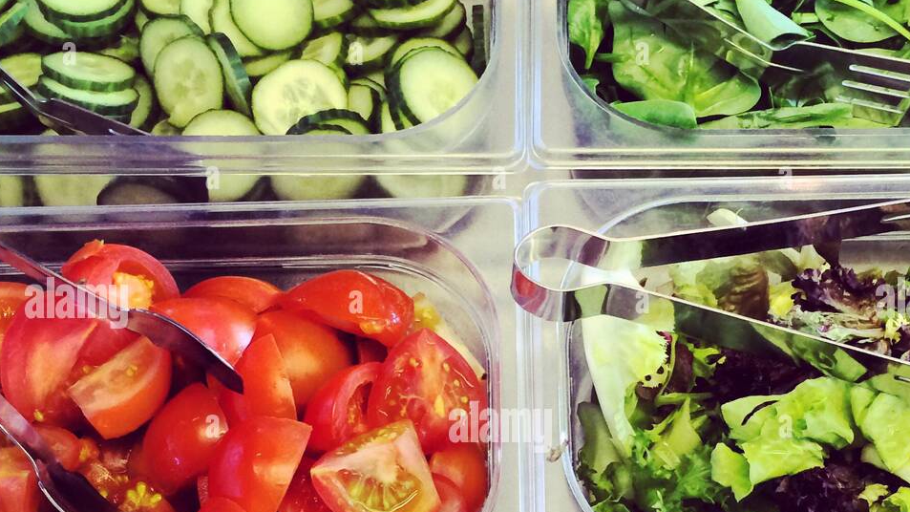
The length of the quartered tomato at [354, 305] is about 5.0 cm.
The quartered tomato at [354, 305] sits 62.6 cm from the camera.
